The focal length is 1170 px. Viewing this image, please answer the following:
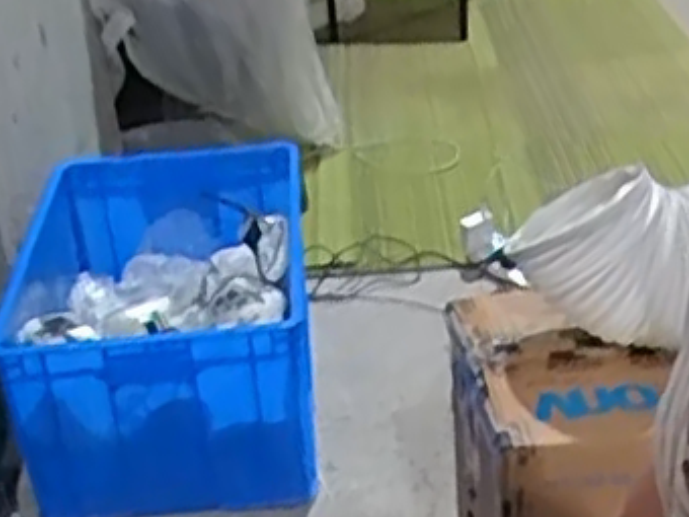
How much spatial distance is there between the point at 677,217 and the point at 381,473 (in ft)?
2.715

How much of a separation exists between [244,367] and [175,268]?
1.637 ft

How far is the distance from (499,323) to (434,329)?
87.5 cm

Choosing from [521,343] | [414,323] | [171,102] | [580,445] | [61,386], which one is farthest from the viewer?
[171,102]

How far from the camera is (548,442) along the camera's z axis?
1.014m

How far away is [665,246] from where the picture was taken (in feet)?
3.403

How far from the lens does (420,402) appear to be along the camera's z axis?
1.855 m

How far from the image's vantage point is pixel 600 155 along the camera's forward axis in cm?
241.3

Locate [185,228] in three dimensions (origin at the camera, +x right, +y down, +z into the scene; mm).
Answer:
(-276, -52, 2028)

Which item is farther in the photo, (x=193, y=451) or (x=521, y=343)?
(x=193, y=451)

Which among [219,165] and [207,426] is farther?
[219,165]

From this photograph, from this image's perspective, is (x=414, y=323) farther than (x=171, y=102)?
No

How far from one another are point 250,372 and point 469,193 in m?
0.997

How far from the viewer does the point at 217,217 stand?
2050mm

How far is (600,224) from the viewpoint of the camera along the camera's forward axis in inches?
40.30

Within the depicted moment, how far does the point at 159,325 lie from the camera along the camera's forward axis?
171.3 centimetres

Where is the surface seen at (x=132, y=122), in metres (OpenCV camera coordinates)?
(-0.454, -0.290, 2.514)

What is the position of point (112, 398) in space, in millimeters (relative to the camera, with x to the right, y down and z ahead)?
(-313, 189, 1563)

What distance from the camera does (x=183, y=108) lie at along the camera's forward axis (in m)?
2.526

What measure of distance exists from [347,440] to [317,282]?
473 mm

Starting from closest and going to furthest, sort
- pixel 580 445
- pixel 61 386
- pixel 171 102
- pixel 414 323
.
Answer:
pixel 580 445 → pixel 61 386 → pixel 414 323 → pixel 171 102

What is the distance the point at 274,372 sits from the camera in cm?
155.5

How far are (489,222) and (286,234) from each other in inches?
16.37
